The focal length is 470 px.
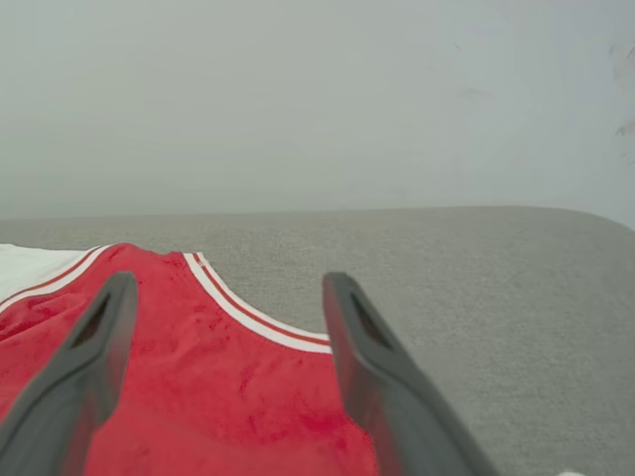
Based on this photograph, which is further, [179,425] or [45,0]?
[45,0]

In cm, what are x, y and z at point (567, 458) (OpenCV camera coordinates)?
(12.7, 11.3, 25.8)

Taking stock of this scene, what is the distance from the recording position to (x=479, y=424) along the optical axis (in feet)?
0.881

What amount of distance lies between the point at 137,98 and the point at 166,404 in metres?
0.431

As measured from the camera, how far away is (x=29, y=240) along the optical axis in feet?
1.355

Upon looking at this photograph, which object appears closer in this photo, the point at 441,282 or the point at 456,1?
the point at 441,282

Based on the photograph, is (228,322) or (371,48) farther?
(371,48)

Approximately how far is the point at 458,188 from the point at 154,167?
1.338 ft

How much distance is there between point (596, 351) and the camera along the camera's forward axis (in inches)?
12.90

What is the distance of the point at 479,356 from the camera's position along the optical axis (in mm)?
313

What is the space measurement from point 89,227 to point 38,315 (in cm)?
17.6

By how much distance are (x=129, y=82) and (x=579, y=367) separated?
526 millimetres

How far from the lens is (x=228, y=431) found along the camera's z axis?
0.777 ft

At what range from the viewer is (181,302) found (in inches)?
12.71

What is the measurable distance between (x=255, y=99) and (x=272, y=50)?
60 millimetres

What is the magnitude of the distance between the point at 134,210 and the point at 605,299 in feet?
1.762

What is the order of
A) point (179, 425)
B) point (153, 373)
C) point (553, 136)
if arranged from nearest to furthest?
1. point (179, 425)
2. point (153, 373)
3. point (553, 136)

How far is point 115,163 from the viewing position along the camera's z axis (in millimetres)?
593

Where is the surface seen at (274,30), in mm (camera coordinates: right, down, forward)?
(-50, -237, 539)

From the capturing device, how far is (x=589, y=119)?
0.641 m

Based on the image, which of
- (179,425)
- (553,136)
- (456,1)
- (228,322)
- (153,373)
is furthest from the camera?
(553,136)

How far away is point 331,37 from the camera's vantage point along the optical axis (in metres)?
0.553

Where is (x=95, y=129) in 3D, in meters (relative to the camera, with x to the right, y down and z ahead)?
(-0.287, -0.144, 0.568)
